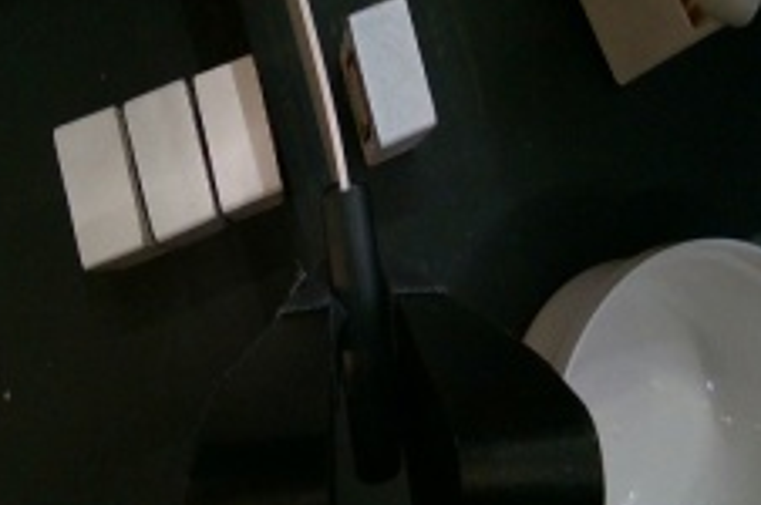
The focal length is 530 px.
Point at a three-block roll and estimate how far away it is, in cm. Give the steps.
Pixel: (163, 170)
Edge pixels: (68, 202), (267, 130)
Size in pixels = √((267 − 68)² + (202 − 130)²) = 212 px
Actual size ≈ 7.2 cm
Depth = focal length × actual size / size in pixels = 530 × 7.2 / 212 = 18.0 cm
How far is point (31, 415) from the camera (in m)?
0.211
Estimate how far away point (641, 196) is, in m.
0.246
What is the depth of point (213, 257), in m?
0.224
